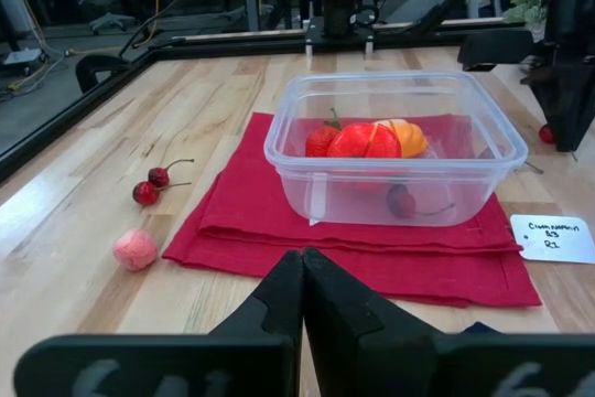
lateral gap from the jaws to the small white label card at 554,237:
201 mm to the right
forward gap from fingertips along the approach axis to the small white label card at 554,237:
138 mm
